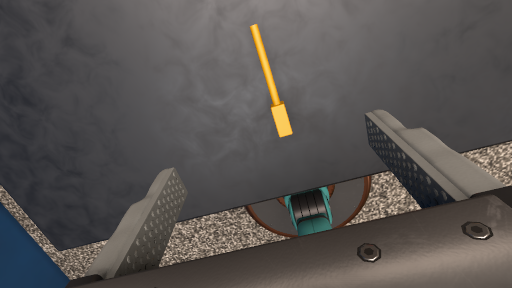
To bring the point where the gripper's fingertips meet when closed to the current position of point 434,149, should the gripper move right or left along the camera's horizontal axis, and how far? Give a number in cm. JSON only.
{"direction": "right", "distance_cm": 5.8}

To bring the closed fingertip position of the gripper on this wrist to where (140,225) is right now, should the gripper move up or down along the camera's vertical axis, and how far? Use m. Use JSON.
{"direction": "down", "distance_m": 0.028}

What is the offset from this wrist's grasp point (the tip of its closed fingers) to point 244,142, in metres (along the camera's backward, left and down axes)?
(-0.464, 0.035, -0.010)

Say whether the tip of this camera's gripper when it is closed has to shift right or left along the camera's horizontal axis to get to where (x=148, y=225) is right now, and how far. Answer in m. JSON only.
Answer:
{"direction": "left", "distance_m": 0.055}

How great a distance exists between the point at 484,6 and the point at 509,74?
0.514 feet

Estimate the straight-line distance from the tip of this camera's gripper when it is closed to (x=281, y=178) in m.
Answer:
0.51

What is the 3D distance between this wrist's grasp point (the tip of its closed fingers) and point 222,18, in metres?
0.44

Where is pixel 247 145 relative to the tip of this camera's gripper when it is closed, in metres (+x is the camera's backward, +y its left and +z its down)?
(-0.467, 0.028, -0.003)

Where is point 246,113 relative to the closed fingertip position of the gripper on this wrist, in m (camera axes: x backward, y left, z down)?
(-0.433, 0.029, -0.075)

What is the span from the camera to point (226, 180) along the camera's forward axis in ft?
2.17

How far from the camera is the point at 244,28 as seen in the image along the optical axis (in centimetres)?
51.1

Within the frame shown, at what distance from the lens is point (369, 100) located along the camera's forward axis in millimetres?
568

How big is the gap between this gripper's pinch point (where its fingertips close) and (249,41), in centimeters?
42.5

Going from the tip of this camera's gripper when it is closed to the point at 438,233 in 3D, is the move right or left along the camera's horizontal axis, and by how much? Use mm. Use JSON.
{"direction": "right", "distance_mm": 29}

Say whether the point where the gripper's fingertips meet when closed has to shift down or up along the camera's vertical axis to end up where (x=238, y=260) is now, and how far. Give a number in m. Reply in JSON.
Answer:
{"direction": "down", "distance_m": 0.021}

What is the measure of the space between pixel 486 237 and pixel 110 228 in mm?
853

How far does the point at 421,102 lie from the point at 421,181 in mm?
571

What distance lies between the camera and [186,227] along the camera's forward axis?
1.85m

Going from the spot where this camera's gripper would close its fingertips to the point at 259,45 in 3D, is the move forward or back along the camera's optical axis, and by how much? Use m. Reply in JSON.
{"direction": "forward", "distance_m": 0.355}

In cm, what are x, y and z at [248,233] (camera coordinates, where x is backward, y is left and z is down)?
(-185.9, 5.3, 63.4)
